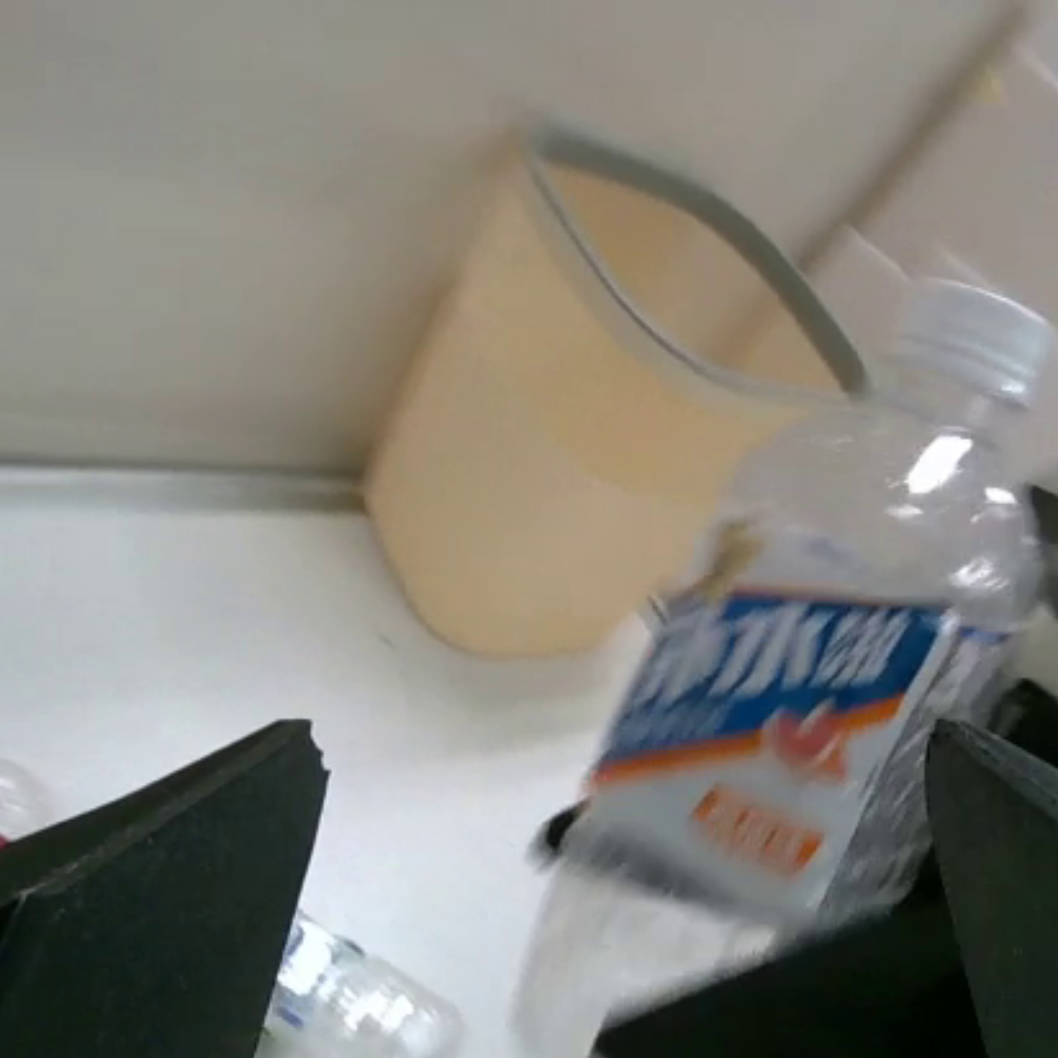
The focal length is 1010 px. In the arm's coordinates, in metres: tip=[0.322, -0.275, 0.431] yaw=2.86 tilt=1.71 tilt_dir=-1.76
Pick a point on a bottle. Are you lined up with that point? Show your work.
Bottle: at (835, 694)
Where the gripper would land if lowered straight down: below the image
Gap right in the image ~ 0.047 m
Gap up in the image ~ 0.034 m
Image right, in the arm's axes = (cos(yaw), sin(yaw)) = (cos(2.86), sin(2.86)) = (-0.961, 0.278)
Image up, in the arm's axes = (-sin(yaw), cos(yaw)) = (-0.278, -0.961)
Move = gap right * image right + gap up * image up = 0.047 * (-0.961, 0.278) + 0.034 * (-0.278, -0.961) = (-0.055, -0.020) m
New position = tip + move = (0.322, -0.275) + (-0.055, -0.020) = (0.267, -0.295) m
Length of the move = sqrt((-0.055)**2 + (-0.020)**2) = 0.059 m
Lined up (within 0.02 m)? 0.059 >= 0.02, so no
